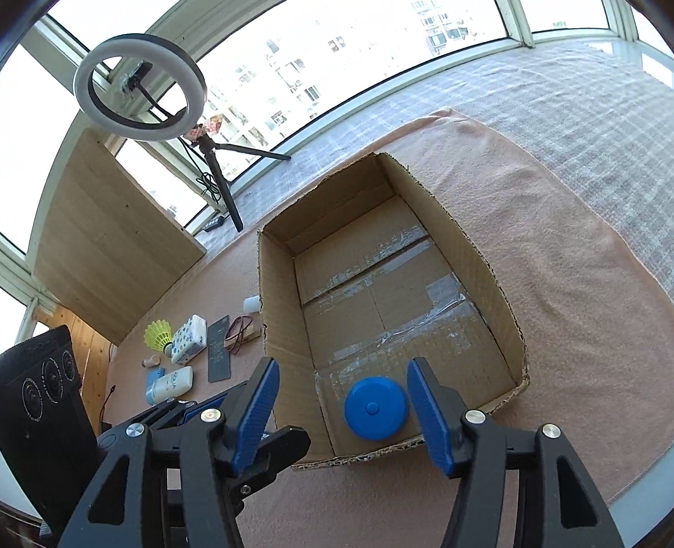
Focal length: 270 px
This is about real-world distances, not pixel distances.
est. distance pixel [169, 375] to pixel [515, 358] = 0.44 m
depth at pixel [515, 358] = 0.14 m
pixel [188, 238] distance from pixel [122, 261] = 0.20 m
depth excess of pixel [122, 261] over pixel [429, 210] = 0.28 m
